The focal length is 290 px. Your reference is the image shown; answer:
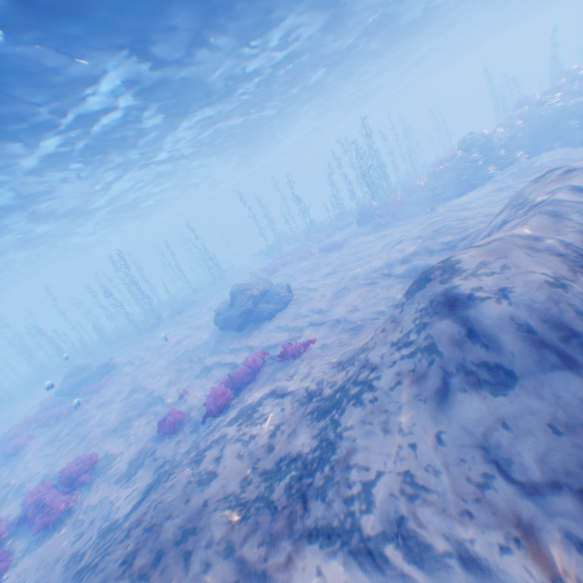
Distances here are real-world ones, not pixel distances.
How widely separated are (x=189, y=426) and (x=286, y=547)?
7725mm

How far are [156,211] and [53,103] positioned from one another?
40285 millimetres

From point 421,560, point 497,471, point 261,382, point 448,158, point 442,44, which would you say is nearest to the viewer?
point 421,560

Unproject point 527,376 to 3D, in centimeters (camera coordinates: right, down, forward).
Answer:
(297, 107, 367)

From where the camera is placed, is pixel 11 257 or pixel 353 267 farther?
pixel 11 257

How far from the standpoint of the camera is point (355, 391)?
4.95 metres

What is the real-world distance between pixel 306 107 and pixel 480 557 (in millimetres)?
36501

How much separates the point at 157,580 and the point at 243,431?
2.91 m

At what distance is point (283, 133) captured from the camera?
128ft

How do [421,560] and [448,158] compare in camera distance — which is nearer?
[421,560]

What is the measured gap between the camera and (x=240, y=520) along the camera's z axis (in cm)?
442

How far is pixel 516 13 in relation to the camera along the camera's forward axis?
1527 inches

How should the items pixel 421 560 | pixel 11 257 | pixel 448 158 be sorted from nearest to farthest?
pixel 421 560 → pixel 448 158 → pixel 11 257

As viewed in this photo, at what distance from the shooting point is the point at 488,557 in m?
2.92

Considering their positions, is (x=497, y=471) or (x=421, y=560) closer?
(x=421, y=560)

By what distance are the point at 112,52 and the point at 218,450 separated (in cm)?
1359

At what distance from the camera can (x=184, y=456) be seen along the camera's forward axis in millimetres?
7715

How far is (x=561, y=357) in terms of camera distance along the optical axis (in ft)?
11.9

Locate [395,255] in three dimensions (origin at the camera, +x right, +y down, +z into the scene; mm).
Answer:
(4973, -1716, 13898)

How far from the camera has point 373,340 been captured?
217 inches

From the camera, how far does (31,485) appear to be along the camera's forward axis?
12.1 m

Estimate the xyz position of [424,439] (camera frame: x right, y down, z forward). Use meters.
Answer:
(1.73, 1.92, 3.79)

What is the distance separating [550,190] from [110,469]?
51.4 feet
